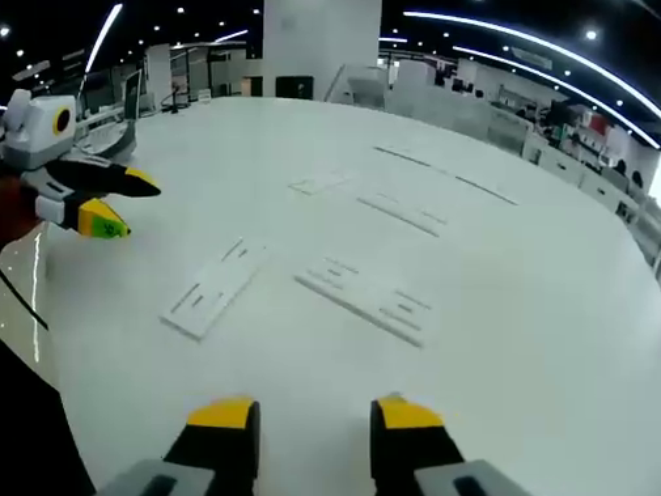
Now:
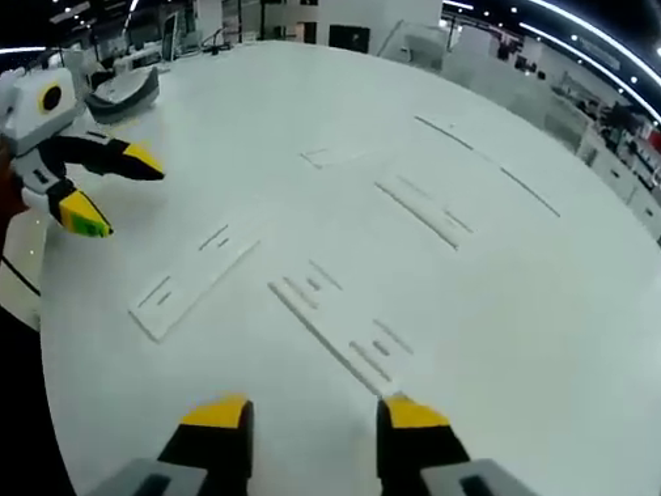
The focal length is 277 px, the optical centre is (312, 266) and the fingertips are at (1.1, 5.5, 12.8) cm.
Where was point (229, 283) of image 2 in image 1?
[259, 283]
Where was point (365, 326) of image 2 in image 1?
[388, 295]
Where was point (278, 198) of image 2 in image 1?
[279, 216]
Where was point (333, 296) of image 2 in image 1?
[354, 278]
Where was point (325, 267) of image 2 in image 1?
[339, 260]
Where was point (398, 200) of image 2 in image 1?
[380, 209]
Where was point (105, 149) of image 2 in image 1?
[107, 171]
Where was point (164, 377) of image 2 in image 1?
[214, 369]
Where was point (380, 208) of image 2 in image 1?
[366, 216]
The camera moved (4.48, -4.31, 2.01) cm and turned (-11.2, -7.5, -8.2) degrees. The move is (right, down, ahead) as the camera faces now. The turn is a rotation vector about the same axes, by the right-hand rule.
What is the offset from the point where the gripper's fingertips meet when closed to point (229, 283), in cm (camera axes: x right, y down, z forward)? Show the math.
In image 1: (259, 283)
Lens distortion: small
Corrected for the turn = (259, 283) rotated by (11.2, 7.5, 8.2) degrees = (298, 224)
Disparity in x = 298 − 229 = 69 px
Pixels from centre = 298 − 312 = -14 px
Depth = (focal length × move right − pixels from centre × move ahead) ÷ disparity = (277 × 4.48 − (-14) × 2.01) ÷ 69 = (1240.96 − (-28.14)) ÷ 69 = 1269.1 ÷ 69 = 18.4 cm
Right of the camera ≈ -5.7 cm
Down from the camera ≈ 1.2 cm
Offset = (right, down, depth) − fingertips = (-5.7, 1.2, 18.4) − (1.1, 5.5, 12.8) = (-6.8, -4.3, 5.6) cm
Between the fingers? no
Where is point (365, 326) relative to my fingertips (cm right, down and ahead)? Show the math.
In image 1: (388, 295)
Lens distortion: small
Corrected for the turn = (388, 295) rotated by (11.2, 7.5, 8.2) degrees = (427, 255)
Disparity in y = 255 − 326 = -71 px
Pixels from centre = 255 − 266 = -11 px
Depth = (focal length × move down − pixels from centre × move ahead) ÷ disparity = (277 × (-4.31) − (-11) × 2.01) ÷ (-71) = (-1193.87 − (-22.11)) ÷ (-71) = -1171.76 ÷ (-71) = 16.5 cm
Right of the camera ≈ 3.3 cm
Down from the camera ≈ 3.7 cm
Offset = (right, down, depth) − fingertips = (3.3, 3.7, 16.5) − (1.1, 5.5, 12.8) = (2.2, -1.8, 3.7) cm
Between the fingers? no
